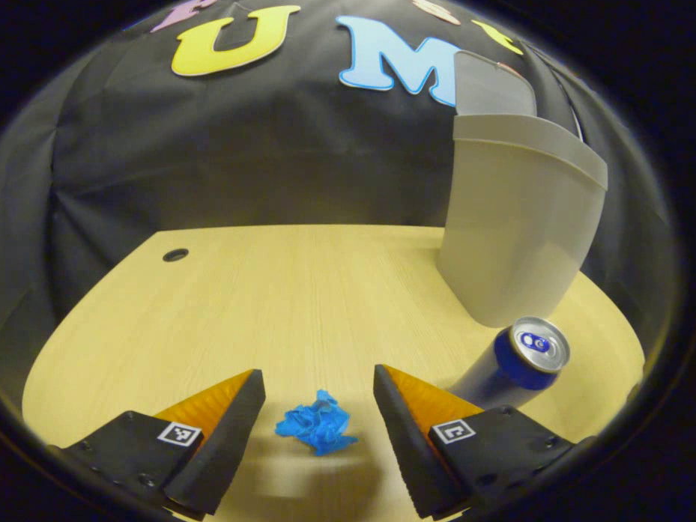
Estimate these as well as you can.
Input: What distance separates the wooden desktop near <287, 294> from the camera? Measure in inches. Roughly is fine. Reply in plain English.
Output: The wooden desktop near <287, 294> appears at a camera distance of 13 in.
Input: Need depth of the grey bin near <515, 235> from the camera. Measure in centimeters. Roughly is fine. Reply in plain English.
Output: The distance between the lens and the grey bin near <515, 235> is 23 cm.
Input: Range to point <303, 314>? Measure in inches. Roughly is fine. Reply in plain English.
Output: Seen from the camera, point <303, 314> lies at a depth of 12 in.
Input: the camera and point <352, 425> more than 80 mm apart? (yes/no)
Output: yes
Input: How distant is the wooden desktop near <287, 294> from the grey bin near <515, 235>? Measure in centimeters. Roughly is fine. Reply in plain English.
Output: Measured in 3D, the distance from the grey bin near <515, 235> to the wooden desktop near <287, 294> is 31 cm.
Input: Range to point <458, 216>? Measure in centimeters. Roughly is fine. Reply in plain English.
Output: The camera sees point <458, 216> at a depth of 36 cm.
